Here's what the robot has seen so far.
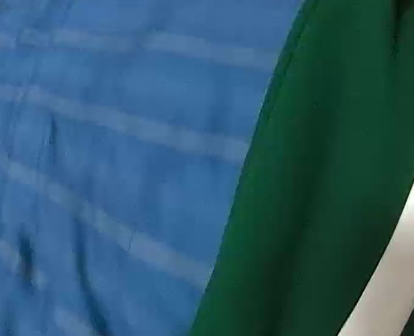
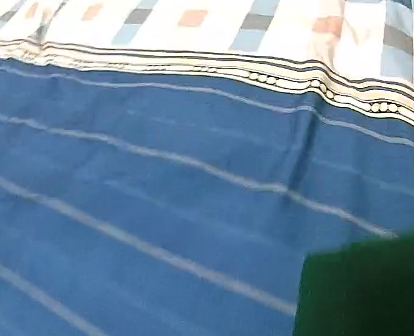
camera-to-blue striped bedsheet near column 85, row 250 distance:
237 mm
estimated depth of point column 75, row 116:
316 mm
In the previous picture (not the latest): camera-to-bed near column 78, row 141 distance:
249 mm
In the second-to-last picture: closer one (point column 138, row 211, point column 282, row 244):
Point column 282, row 244
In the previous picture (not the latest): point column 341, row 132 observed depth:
171 mm
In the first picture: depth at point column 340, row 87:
175 mm
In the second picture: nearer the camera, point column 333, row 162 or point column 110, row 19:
Point column 333, row 162
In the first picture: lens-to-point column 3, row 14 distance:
389 mm
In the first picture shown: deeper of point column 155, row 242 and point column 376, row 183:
Point column 155, row 242
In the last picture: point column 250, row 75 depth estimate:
290 mm
